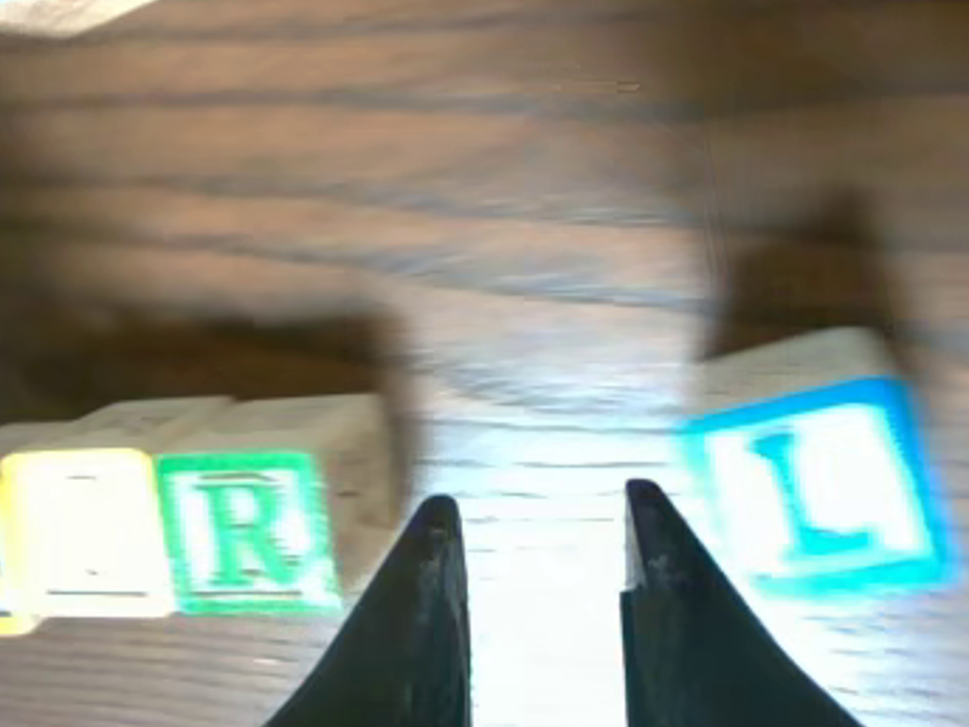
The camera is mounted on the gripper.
Tell me the sideways offset of the blue-lettered cube at (801,438) relative to the end effector. Round it. Should be 0.04 metres right.
Robot, how far forward along the approach axis is the blue-lettered cube at (801,438) from your fingertips? Round it. 0.03 metres ahead.
